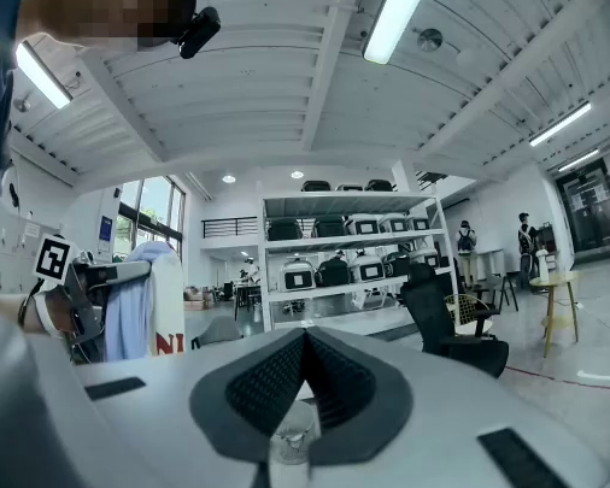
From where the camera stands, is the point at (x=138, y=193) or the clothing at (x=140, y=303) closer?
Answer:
The clothing at (x=140, y=303).
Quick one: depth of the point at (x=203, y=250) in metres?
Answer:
6.88 m.
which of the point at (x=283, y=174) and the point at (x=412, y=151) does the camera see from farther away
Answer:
The point at (x=283, y=174).
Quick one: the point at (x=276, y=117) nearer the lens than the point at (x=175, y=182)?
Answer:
Yes.
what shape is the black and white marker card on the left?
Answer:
roughly square
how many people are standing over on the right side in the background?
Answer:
There are two people standing there.
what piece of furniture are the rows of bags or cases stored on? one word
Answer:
Shelves
